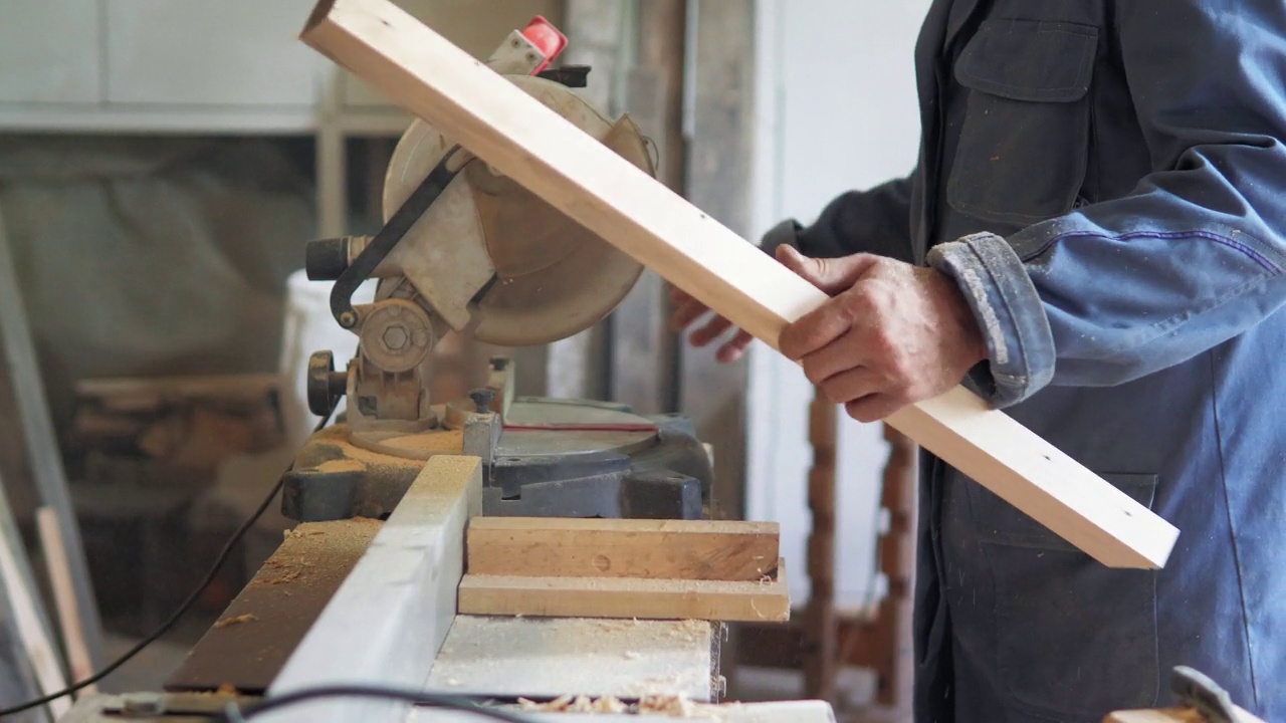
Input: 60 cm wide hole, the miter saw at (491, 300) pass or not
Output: yes
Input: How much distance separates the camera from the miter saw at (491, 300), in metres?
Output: ~1.919 m
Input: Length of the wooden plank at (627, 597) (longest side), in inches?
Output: ~12.0 in
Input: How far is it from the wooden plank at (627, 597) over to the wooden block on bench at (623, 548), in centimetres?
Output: ~6.0 cm
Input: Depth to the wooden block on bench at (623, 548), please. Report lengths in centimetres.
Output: ~151.9 cm
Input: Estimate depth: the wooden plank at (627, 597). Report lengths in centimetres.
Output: ~147.5 cm
